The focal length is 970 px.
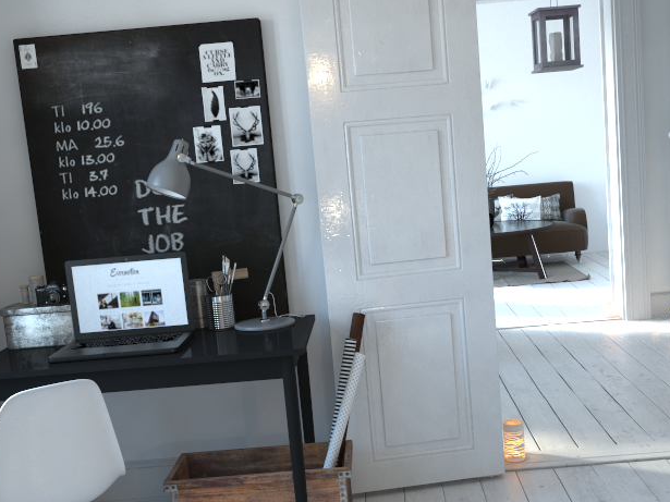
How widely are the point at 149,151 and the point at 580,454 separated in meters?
2.19

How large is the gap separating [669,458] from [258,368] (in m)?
1.87

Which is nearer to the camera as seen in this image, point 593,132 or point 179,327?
point 179,327

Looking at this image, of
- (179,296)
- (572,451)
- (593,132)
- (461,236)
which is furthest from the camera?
(593,132)

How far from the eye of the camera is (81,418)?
2.75 m

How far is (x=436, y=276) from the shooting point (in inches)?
149

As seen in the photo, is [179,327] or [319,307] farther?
[319,307]

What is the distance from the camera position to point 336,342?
12.3 feet

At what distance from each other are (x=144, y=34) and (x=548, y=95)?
761 cm

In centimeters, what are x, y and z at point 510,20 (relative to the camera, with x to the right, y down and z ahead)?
(191, -250, 1062)

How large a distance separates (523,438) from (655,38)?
3767mm

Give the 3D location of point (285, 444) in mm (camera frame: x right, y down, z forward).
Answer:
(-204, 809, 3996)

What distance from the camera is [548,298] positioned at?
26.5 feet

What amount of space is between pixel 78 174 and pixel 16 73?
46 cm

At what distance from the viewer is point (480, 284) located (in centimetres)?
381

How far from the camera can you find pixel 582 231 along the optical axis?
32.5 feet

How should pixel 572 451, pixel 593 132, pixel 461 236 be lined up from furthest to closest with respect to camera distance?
pixel 593 132, pixel 572 451, pixel 461 236

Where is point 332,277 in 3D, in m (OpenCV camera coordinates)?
(-0.01, 0.10, 3.74)

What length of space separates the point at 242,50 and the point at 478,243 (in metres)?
1.18

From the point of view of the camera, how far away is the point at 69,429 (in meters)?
2.73

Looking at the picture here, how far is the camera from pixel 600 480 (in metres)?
3.78

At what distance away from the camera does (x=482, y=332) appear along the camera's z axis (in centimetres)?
383

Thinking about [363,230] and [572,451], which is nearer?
[363,230]
